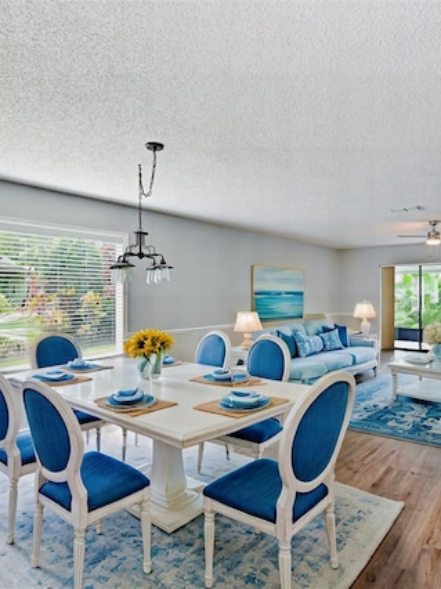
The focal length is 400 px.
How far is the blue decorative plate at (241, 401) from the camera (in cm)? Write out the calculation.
Edge pixels: (219, 403), (269, 402)
Actual span ~ 27.8 cm
Apparent span = sqrt((269 - 219)**2 + (403 - 402)**2) = 50 px
Distance from the camera = focal length * actual span / apparent span = 400 * 27.8 / 50 = 222.4 cm
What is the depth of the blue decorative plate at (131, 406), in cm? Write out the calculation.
Edge pixels: (105, 404), (156, 401)
Actual span ~ 28.8 cm
Apparent span = sqrt((156 - 105)**2 + (404 - 401)**2) = 51 px
Distance from the camera = focal length * actual span / apparent span = 400 * 28.8 / 51 = 225.9 cm
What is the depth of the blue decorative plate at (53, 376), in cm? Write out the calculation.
Edge pixels: (32, 376), (74, 376)
Actual span ~ 30.8 cm
Apparent span = 74 - 32 = 42 px
Distance from the camera = focal length * actual span / apparent span = 400 * 30.8 / 42 = 293.3 cm
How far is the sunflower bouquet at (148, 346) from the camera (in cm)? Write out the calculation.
Edge pixels: (124, 341), (172, 346)
Actual span ~ 33.5 cm
Apparent span = sqrt((172 - 124)**2 + (346 - 341)**2) = 48 px
Distance from the camera = focal length * actual span / apparent span = 400 * 33.5 / 48 = 279.2 cm
